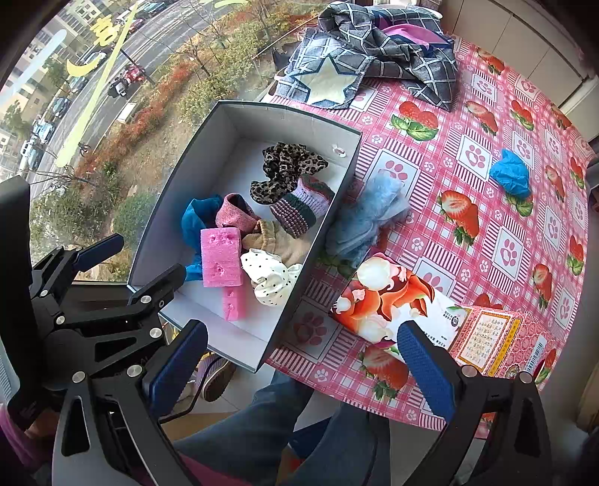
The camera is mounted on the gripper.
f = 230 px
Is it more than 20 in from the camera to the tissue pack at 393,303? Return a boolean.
False
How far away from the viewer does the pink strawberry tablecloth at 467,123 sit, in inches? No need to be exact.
12
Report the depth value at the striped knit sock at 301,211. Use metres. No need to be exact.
0.26
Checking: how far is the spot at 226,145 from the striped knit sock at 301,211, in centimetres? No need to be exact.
18
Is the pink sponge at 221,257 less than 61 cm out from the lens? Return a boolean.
True
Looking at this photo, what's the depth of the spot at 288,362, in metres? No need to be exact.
0.29
